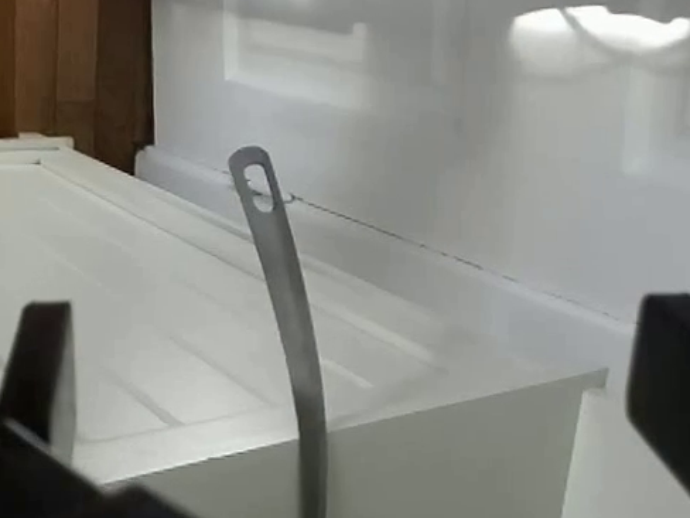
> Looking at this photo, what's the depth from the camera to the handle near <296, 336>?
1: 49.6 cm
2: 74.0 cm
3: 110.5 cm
1
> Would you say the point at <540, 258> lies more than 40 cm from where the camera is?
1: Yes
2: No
1
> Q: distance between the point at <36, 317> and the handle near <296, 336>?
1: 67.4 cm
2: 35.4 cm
2
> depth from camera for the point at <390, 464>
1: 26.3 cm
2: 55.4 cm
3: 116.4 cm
2
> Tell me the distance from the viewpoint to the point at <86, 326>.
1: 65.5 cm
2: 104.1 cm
1
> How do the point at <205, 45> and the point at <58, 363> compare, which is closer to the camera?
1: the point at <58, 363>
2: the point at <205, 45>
1
